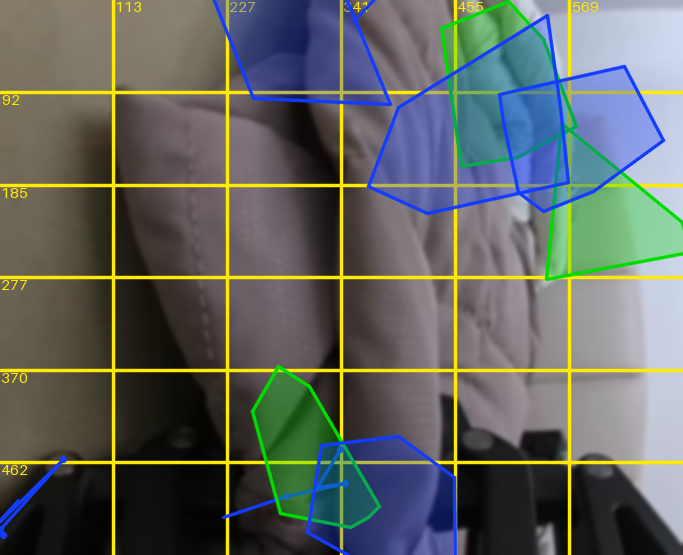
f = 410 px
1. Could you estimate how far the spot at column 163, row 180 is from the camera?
~7.1 cm
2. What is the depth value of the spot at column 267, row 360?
~7.4 cm
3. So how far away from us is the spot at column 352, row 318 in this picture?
~7.9 cm
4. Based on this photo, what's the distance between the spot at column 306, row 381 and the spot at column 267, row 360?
~0.9 cm
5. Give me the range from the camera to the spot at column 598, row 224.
~185.9 cm
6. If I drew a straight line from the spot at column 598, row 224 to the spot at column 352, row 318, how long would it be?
~223.5 cm
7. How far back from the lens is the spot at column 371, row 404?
~7.3 cm
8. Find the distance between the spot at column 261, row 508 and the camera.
~7.0 cm
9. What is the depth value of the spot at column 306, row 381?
~7.7 cm
